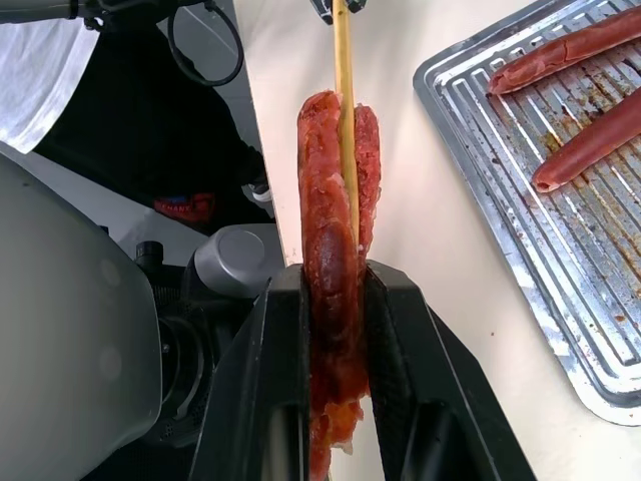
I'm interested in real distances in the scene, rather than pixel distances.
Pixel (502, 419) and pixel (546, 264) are 170mm apart.
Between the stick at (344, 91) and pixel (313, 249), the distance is 48mm.
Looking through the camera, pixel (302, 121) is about 101mm away.
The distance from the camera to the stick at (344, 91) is 107mm.
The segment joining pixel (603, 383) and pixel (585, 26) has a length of 204mm.
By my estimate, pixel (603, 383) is 178mm from the camera.
